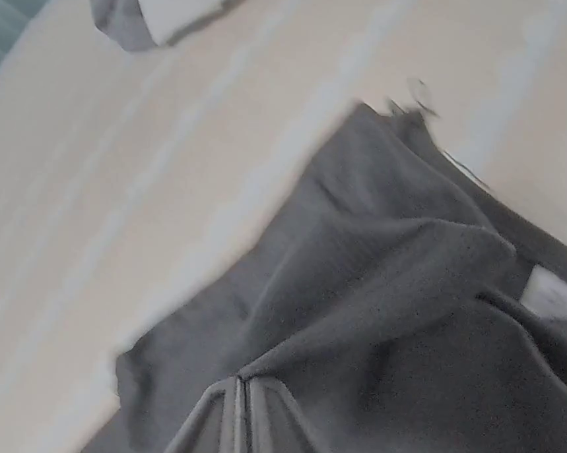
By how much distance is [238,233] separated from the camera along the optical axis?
16.8 centimetres

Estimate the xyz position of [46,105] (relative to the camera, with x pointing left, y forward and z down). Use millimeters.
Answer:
(307, 364, -157)

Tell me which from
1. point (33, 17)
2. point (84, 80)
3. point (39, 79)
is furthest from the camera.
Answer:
point (33, 17)

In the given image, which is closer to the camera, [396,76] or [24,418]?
[396,76]

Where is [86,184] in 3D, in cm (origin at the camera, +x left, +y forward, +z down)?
(16.0, 24.9, -3.3)

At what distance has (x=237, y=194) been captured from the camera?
0.18 m

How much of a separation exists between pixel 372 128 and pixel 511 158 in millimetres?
58

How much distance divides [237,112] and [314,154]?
6.6 cm

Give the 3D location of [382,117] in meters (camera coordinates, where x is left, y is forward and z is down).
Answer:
(-0.045, 0.148, -0.048)

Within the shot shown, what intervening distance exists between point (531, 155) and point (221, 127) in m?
0.16

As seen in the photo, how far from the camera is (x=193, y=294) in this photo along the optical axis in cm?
16.7

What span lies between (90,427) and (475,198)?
0.762ft

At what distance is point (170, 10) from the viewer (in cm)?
23.1

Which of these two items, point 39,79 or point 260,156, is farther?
point 39,79

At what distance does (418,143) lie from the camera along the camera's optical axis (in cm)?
13.9

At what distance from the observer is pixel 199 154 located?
0.649 ft

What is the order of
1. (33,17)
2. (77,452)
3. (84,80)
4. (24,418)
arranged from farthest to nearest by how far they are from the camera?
(33,17)
(84,80)
(24,418)
(77,452)

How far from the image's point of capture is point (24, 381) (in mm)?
210

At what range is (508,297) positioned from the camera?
0.10m

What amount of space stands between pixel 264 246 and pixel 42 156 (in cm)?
31.6

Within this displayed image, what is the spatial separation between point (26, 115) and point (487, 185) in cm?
55.0

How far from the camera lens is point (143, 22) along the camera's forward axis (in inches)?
9.95
